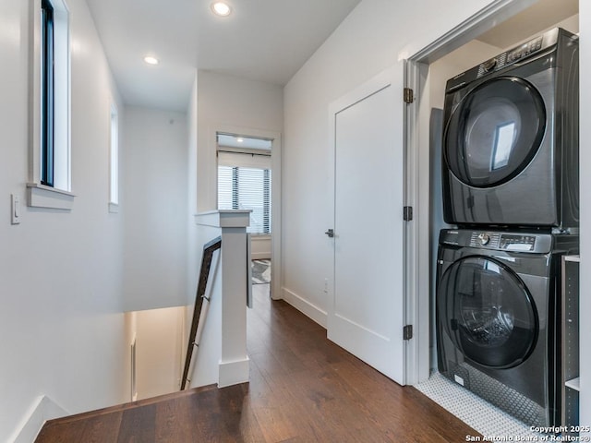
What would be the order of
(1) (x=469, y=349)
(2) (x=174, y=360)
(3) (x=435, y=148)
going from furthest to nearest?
(2) (x=174, y=360) → (3) (x=435, y=148) → (1) (x=469, y=349)

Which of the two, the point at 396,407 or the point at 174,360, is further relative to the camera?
the point at 174,360

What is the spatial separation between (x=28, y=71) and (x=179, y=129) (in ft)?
12.4

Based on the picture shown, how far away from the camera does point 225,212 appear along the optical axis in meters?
1.87

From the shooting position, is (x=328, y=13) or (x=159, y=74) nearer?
(x=328, y=13)

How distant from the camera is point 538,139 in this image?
1407mm

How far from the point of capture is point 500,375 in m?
1.53

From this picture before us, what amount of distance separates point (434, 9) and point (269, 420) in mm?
2432

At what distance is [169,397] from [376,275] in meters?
1.48

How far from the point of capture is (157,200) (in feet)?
15.9

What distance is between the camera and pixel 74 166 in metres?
2.07

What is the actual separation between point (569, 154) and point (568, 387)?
3.43 ft

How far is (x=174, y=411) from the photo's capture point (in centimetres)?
159

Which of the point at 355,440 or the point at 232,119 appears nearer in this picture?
the point at 355,440

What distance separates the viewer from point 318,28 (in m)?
2.64

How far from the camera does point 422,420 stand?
4.96 ft

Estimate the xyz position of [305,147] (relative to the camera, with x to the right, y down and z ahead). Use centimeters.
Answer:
(11, -81, 322)

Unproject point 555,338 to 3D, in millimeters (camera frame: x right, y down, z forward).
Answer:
(1178, 529, 1336)

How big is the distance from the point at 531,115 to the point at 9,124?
2321 mm

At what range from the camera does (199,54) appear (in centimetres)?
308

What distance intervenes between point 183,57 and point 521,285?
3530 millimetres

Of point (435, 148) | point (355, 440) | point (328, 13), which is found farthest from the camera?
point (328, 13)

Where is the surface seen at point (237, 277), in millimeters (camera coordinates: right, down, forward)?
(-373, 361, 1907)
